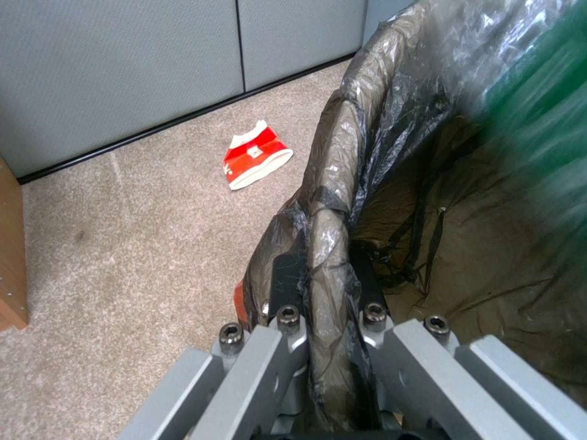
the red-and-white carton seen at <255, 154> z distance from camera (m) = 0.722
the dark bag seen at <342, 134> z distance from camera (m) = 0.125
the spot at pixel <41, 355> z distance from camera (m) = 0.475
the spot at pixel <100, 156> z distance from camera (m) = 0.751
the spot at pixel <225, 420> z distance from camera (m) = 0.068
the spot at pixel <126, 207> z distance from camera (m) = 0.654
